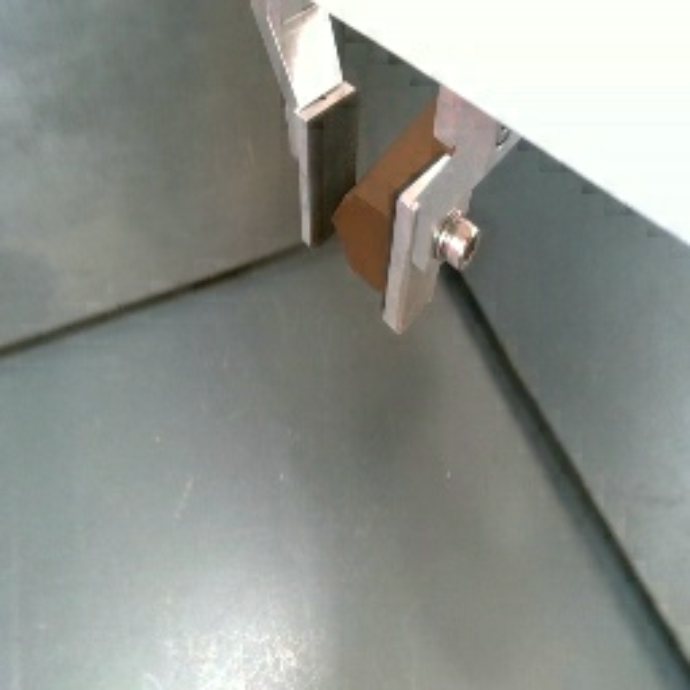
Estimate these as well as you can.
From the lens, the plates at pixel (365, 211) is about 13.9 centimetres away.
The spot at (659, 367) lies at roughly 18.7 centimetres from the camera.
The z-distance from the camera to the spot at (602, 130) is 6.4 centimetres.
For the spot at (138, 537) versus the spot at (222, 332), closer to the camera is the spot at (138, 537).
The distance between the lens and the spot at (518, 206) is 23.6 centimetres.
